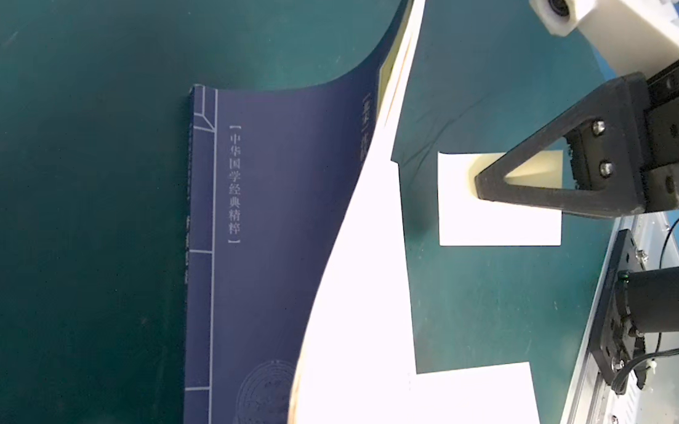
<question>Would the surface at (148, 271) be more than 85 millimeters from the camera in this shot?</question>
<answer>Yes.</answer>
<question>Distance of the surface at (24, 224) from the lens (millimeters)? Reply in plain English.</question>
<answer>The depth at the surface at (24, 224) is 122 millimeters.</answer>
<question>What depth does the camera see the surface at (221, 309) at (millimeters)? Reply in plain English.</question>
<answer>The camera sees the surface at (221, 309) at a depth of 149 millimeters.</answer>
<question>Find the depth of the surface at (9, 56). I need it in millimeters. Reply in plain English.</question>
<answer>The picture puts the surface at (9, 56) at a depth of 128 millimeters.</answer>
<question>Could you work out the distance between the surface at (148, 271) and the surface at (9, 56) (millimeters)? Reply in plain English.</question>
<answer>The distance from the surface at (148, 271) to the surface at (9, 56) is 79 millimeters.</answer>
